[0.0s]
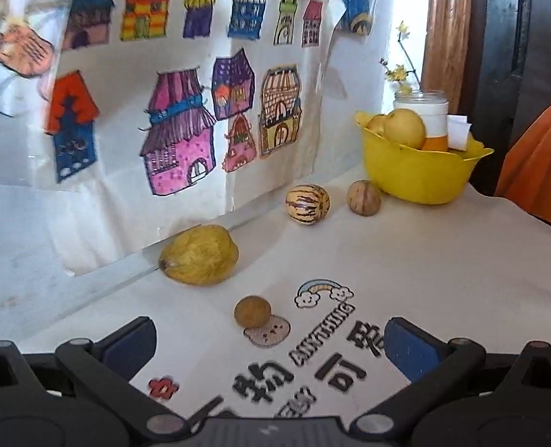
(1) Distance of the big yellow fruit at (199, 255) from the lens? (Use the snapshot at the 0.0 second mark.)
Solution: 30.1 cm
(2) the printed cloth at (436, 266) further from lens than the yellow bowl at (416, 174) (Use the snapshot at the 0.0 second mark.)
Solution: No
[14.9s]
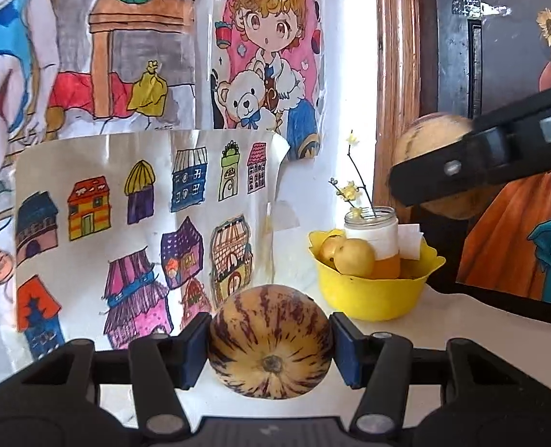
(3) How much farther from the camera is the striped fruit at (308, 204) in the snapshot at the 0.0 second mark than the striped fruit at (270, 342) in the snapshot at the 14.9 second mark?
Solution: 28.9 cm
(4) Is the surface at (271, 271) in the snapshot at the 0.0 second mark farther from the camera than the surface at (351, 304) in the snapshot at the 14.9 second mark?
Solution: No
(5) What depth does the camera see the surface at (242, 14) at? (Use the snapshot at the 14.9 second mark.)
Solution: 36.9 cm
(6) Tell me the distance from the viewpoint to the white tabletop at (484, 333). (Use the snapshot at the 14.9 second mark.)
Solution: 47.8 cm
